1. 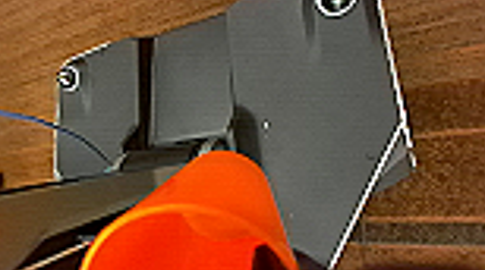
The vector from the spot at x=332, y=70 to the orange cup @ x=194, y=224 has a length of 0.326 m.
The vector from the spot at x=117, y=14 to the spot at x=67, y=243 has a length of 0.812 m.
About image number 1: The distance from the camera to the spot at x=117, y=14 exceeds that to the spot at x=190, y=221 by 0.690 m.
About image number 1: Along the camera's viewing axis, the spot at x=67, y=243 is 0.221 m out.
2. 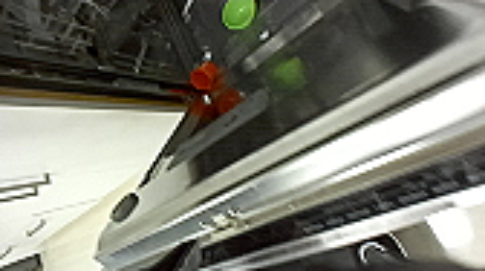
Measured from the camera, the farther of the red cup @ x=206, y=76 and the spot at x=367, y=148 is the red cup @ x=206, y=76.
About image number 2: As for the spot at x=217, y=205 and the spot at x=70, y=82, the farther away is the spot at x=70, y=82.
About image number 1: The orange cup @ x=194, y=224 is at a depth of 0.159 m.
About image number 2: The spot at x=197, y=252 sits 0.109 m from the camera.
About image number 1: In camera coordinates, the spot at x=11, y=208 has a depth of 0.184 m.
